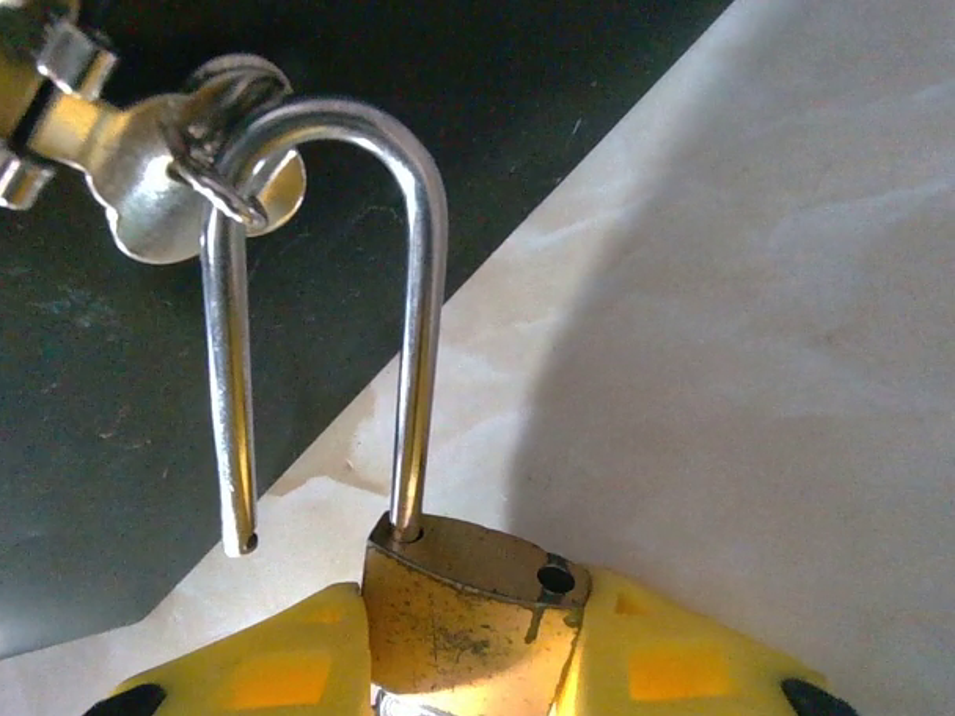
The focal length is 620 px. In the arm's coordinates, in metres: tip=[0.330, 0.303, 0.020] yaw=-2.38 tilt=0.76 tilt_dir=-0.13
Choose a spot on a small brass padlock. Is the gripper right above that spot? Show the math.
Small brass padlock: at (461, 621)
Spot straight below the gripper: (456, 616)
Gap right in the picture: about 0.008 m
Gap up in the picture: about 0.004 m
Picture right, in the arm's axes = (cos(yaw), sin(yaw)) = (cos(-2.38), sin(-2.38)) = (-0.724, -0.690)
Picture up, in the arm's axes = (-sin(yaw), cos(yaw)) = (0.690, -0.724)
Move = gap right * picture right + gap up * picture up = 0.008 * (-0.724, -0.690) + 0.004 * (0.690, -0.724) = (-0.003, -0.008) m
Goal = tip + move = (0.330, 0.303) + (-0.003, -0.008) = (0.327, 0.295) m
Distance to move = sqrt((-0.003)^2 + (-0.008)^2) = 0.009 m
Lined up (within 0.02 m)? 0.009 < 0.02, so yes
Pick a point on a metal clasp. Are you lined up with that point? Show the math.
Metal clasp: at (154, 173)
Spot straight below the gripper: (456, 616)
Gap right in the picture: about -0.006 m
Gap up in the picture: about 0.053 m
Picture right, in the arm's axes = (cos(yaw), sin(yaw)) = (cos(-2.38), sin(-2.38)) = (-0.724, -0.690)
Picture up, in the arm's axes = (-sin(yaw), cos(yaw)) = (0.690, -0.724)
Move = gap right * picture right + gap up * picture up = -0.006 * (-0.724, -0.690) + 0.053 * (0.690, -0.724) = (0.041, -0.034) m
Goal = tip + move = (0.330, 0.303) + (0.041, -0.034) = (0.371, 0.269) m
Distance to move = sqrt(0.041^2 + (-0.034)^2) = 0.053 m
Lined up (within 0.02 m)? 0.053 >= 0.02, so no
